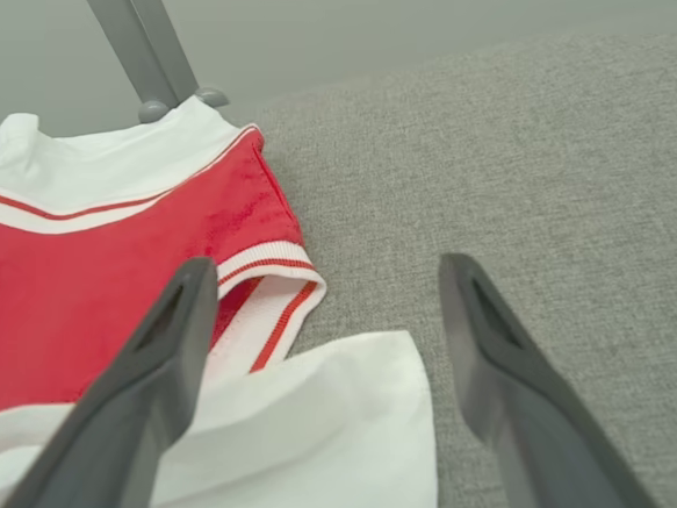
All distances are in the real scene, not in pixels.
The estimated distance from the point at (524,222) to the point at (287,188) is 95 mm.
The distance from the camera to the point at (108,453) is 68 mm.
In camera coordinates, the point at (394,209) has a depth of 210 mm.
